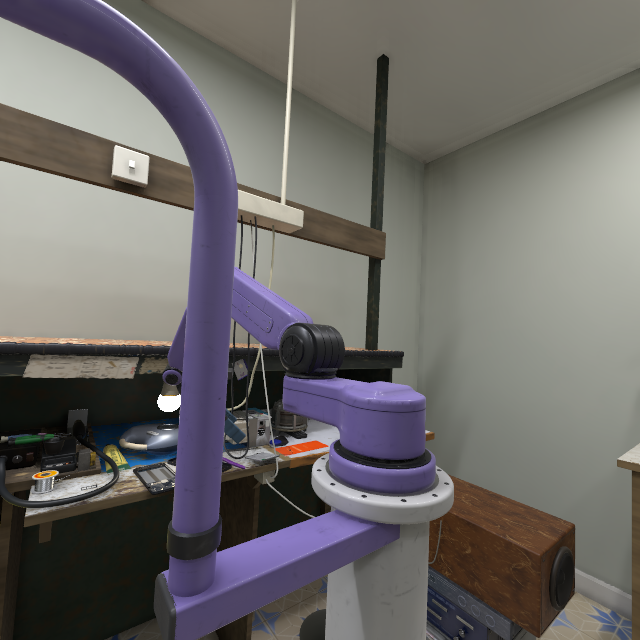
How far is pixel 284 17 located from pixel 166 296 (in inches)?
49.23

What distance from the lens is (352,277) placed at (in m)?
2.011

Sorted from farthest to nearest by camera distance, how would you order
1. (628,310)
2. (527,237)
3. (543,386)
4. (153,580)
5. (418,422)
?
1. (527,237)
2. (543,386)
3. (628,310)
4. (153,580)
5. (418,422)

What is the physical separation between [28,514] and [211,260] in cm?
73.9

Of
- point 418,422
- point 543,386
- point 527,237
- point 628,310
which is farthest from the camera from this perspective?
point 527,237

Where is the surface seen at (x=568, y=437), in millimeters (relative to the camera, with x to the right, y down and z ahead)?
(1231, 582, 1653)

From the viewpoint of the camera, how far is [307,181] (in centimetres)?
181.8

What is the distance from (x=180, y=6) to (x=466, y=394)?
7.858 ft

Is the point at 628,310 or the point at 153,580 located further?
the point at 628,310

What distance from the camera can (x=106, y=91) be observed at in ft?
4.132

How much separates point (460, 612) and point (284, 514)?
942 millimetres

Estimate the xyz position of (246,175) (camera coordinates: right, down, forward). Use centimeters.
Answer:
(-35.3, -69.3, 160.1)

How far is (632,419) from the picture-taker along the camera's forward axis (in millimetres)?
1473

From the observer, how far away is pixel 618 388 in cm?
151.7

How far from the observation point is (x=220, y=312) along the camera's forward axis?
240 mm

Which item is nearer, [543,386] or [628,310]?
[628,310]

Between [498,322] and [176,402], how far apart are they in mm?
1785

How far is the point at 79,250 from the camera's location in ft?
3.949

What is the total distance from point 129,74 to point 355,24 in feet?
5.289

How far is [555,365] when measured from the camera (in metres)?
1.717

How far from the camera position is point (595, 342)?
159.4cm

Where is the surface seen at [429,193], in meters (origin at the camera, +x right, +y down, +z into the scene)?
(0.790, -0.913, 2.407)

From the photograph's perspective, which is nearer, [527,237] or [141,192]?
[141,192]
